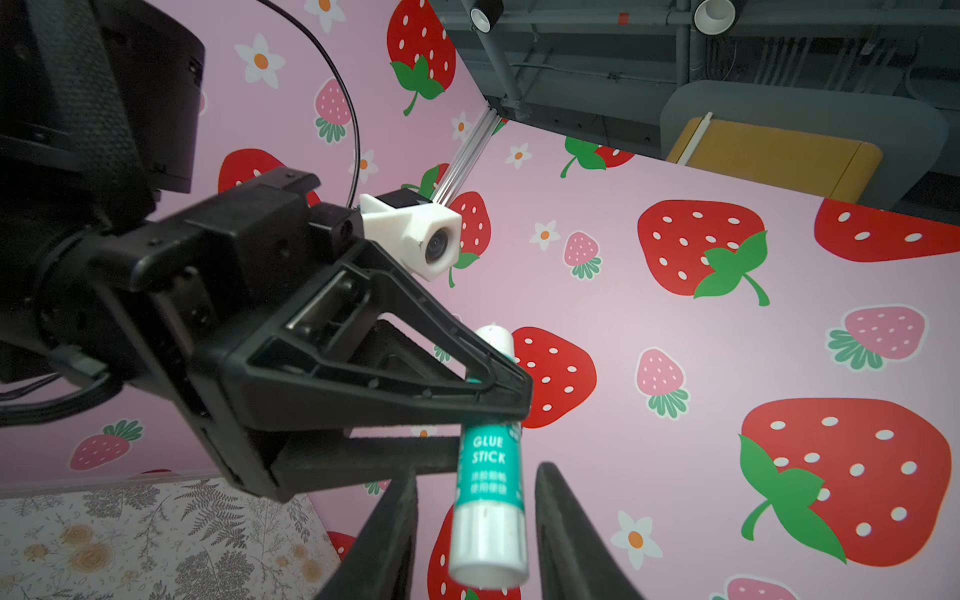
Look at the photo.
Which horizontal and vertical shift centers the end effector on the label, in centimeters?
0.4 cm to the right / 0.4 cm up
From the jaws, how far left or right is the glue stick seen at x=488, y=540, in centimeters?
0.3 cm to the right
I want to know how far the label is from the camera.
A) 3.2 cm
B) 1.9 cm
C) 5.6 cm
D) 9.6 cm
D
